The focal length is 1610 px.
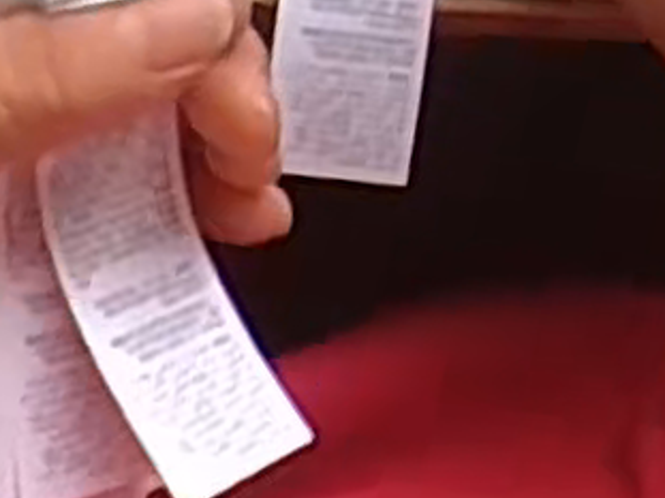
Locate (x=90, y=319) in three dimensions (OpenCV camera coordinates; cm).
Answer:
(-4.1, 1.2, 27.3)

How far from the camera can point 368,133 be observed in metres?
0.336

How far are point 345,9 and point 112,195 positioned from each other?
7.7cm

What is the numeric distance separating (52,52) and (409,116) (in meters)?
0.110

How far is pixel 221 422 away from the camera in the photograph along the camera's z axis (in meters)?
0.279

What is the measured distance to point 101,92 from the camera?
0.243m

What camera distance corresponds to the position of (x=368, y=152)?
13.28 inches

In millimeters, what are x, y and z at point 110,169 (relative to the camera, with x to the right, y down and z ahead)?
(-39, -14, 278)

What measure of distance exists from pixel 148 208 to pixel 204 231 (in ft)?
0.040

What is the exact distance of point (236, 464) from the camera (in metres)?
0.276

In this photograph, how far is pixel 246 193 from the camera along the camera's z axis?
11.28 inches

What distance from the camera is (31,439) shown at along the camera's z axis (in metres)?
0.279

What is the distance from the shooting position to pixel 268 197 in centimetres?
29.0

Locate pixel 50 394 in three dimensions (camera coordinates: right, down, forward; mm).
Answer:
(-50, 26, 280)

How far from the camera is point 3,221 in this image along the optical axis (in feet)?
0.881
